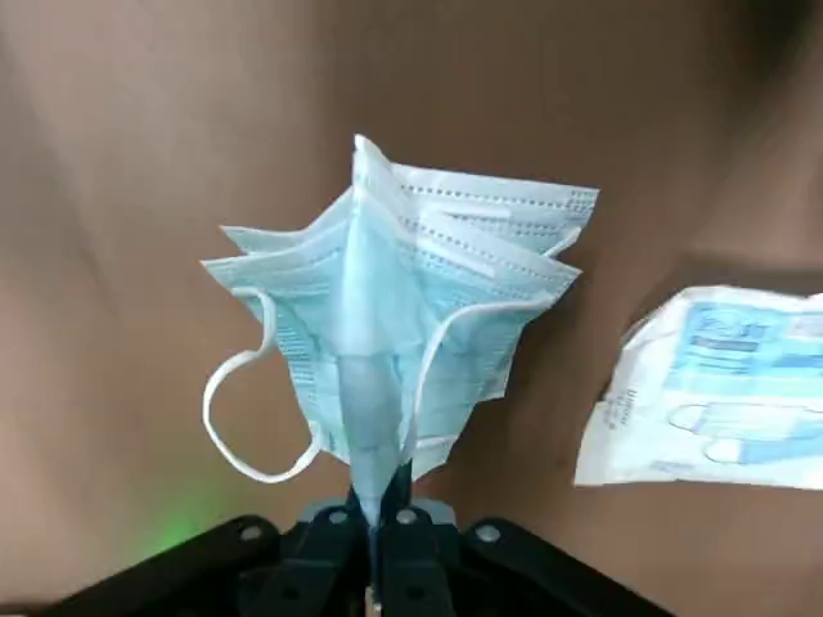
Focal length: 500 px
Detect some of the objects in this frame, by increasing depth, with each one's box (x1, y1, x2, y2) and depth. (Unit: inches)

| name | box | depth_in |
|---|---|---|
| white blue plastic packet | [203, 136, 597, 524] | 7.1 |
| white blue plastic packet | [575, 287, 823, 488] | 9.8 |

